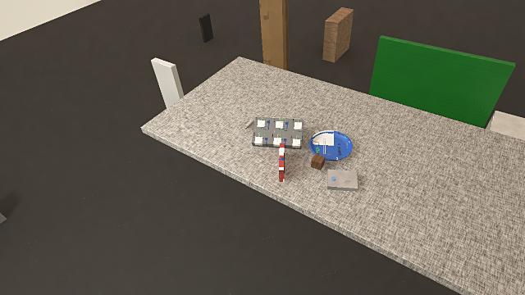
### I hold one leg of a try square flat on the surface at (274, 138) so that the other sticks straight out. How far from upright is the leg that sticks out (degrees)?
22

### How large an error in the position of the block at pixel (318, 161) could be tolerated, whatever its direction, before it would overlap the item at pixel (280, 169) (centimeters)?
8.1

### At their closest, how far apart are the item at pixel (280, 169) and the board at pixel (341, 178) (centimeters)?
12.6

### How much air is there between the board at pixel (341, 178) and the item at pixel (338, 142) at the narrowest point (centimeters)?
3.9

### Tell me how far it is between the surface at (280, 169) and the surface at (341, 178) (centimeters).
18.0

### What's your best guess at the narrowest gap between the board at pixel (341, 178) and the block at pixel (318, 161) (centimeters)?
2.1

